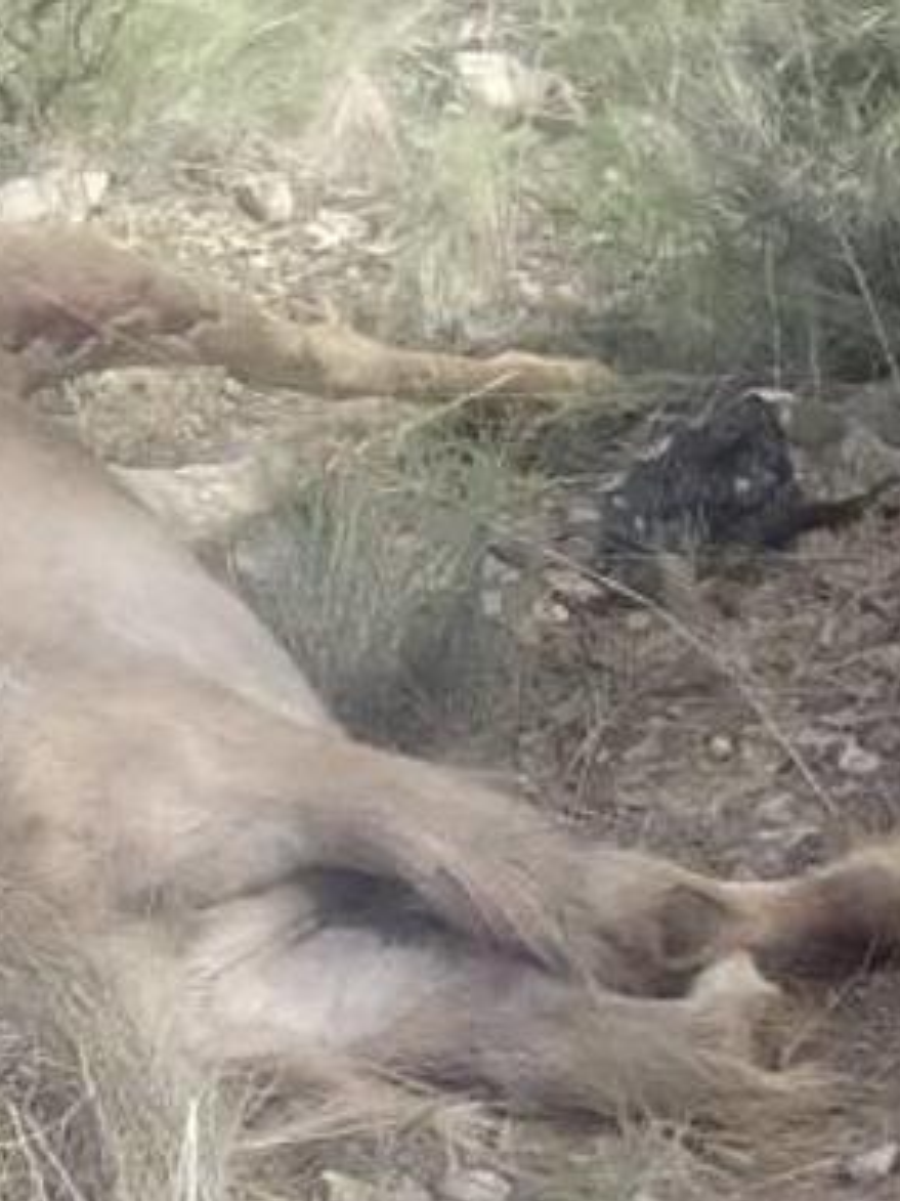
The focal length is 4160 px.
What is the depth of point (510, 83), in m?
6.453
